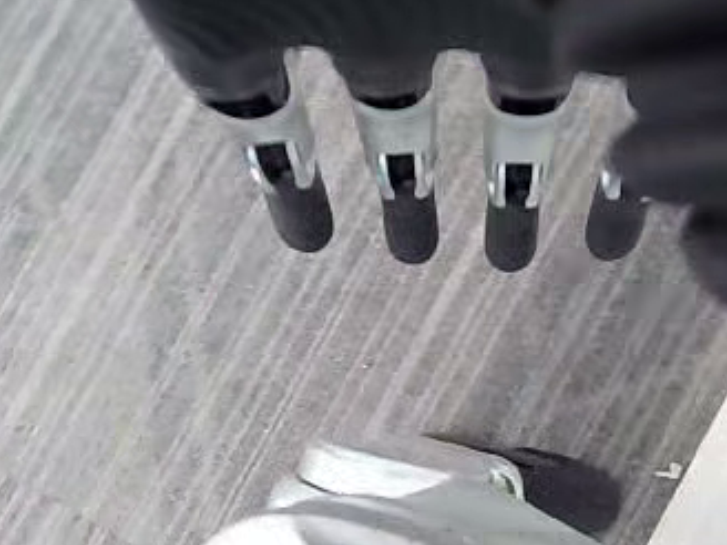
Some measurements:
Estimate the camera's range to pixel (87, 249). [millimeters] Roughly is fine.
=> 693
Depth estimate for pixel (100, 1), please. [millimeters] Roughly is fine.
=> 730
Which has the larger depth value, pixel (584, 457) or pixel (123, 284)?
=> pixel (123, 284)
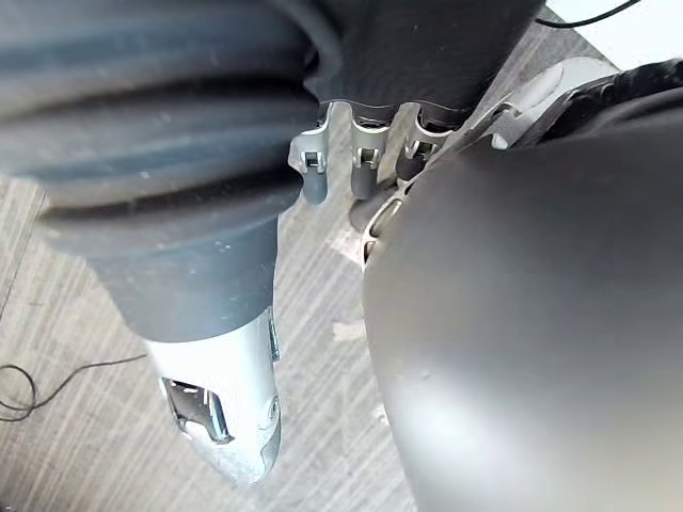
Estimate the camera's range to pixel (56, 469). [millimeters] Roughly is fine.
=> 831
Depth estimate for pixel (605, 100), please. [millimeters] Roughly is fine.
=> 131
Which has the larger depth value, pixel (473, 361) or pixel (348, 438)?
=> pixel (348, 438)
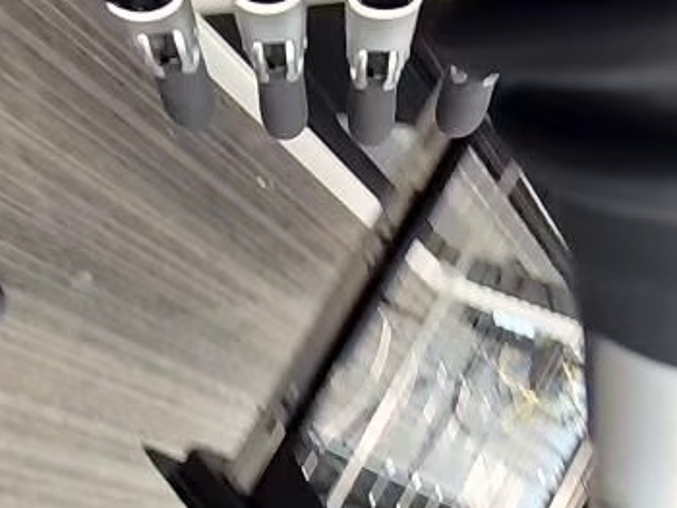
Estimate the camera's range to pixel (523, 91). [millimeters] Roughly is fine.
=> 89
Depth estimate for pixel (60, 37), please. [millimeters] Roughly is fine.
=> 631
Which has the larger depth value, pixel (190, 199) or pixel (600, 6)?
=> pixel (190, 199)
